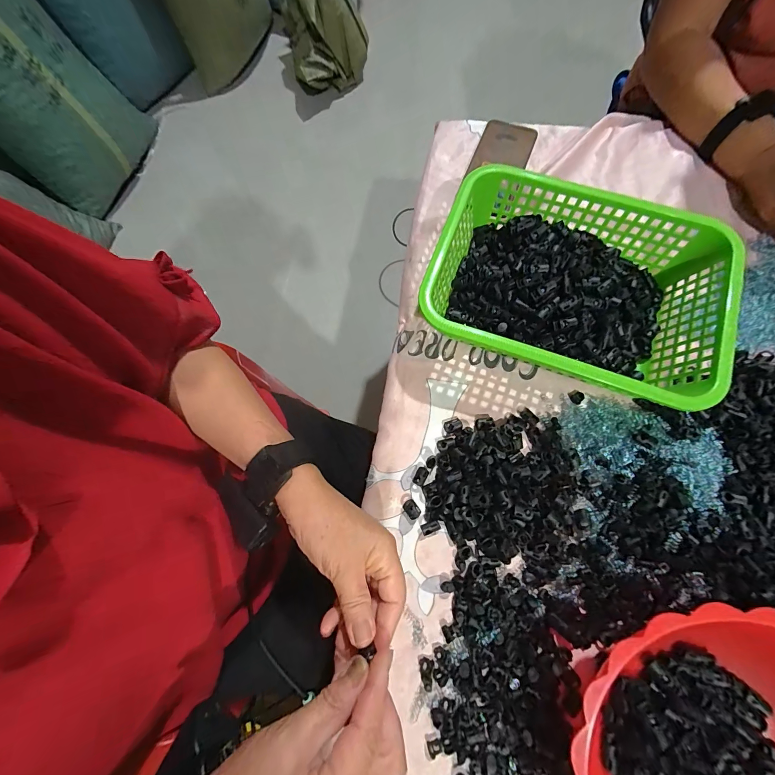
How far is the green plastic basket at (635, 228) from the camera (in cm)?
38.0
